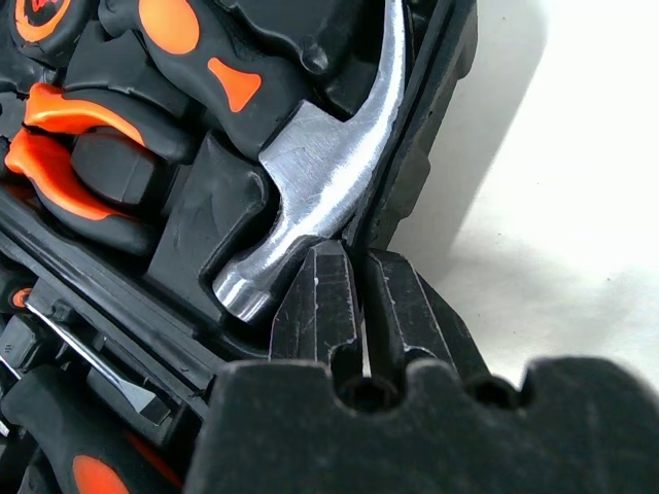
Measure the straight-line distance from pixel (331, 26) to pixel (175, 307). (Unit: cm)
~9.9 cm
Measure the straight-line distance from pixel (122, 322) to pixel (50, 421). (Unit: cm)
~4.3 cm
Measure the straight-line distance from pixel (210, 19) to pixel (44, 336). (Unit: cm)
~13.5 cm
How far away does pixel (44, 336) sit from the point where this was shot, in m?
About 0.159 m.
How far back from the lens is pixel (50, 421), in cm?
14.2 cm.
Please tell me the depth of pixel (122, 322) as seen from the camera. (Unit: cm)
Approximately 14.0 cm.
